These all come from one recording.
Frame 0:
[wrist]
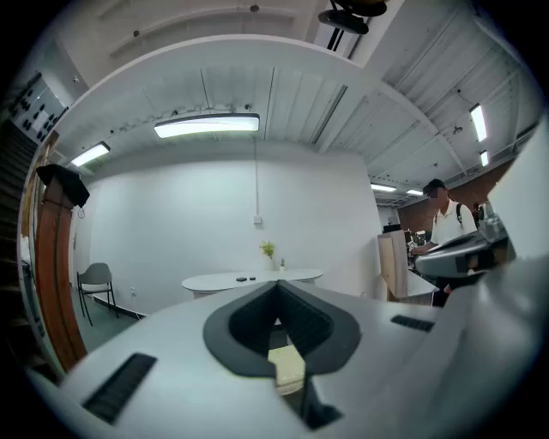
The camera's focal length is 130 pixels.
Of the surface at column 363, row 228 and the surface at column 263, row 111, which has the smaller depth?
surface at column 263, row 111
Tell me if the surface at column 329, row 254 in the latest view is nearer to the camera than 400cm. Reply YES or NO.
YES
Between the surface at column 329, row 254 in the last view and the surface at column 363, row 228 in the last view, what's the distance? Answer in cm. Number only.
75
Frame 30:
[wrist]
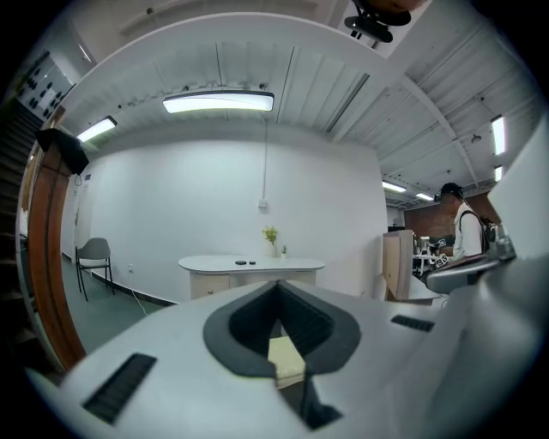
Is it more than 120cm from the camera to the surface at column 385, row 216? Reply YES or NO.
YES
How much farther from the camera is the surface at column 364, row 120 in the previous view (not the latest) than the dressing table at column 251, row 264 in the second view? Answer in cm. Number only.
46
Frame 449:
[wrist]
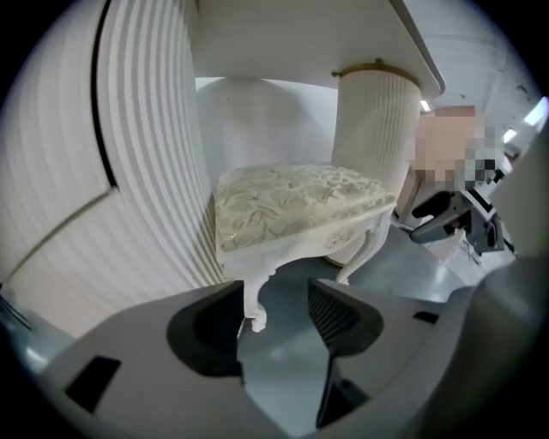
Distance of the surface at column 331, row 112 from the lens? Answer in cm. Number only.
46
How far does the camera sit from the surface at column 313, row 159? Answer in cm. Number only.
66
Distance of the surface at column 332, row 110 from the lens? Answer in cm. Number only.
45
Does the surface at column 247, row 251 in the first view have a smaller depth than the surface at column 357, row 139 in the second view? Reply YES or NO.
YES
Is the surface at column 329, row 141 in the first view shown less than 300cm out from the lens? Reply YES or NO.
YES
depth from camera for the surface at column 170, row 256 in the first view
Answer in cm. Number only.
128
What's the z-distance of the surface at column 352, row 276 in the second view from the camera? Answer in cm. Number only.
157
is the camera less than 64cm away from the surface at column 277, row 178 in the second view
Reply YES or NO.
NO
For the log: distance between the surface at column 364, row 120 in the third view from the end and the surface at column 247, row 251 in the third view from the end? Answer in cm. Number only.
254
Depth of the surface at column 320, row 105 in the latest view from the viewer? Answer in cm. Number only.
46
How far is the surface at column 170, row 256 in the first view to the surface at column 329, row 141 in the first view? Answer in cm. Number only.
270
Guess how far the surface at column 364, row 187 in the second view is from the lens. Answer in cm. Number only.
178
